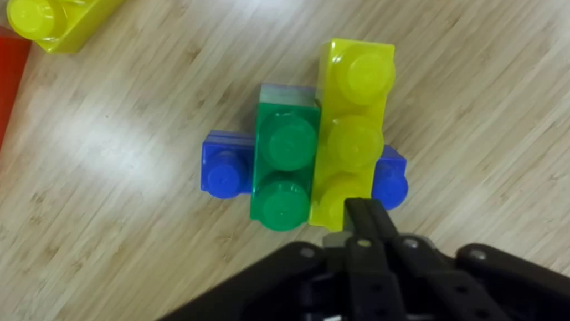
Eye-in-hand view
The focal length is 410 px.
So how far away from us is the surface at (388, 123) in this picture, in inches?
12.6 in.

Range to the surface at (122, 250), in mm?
342 mm.

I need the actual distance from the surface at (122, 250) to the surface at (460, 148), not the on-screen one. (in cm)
29.2 cm.

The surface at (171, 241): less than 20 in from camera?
Yes.

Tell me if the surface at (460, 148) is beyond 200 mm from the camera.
Yes.

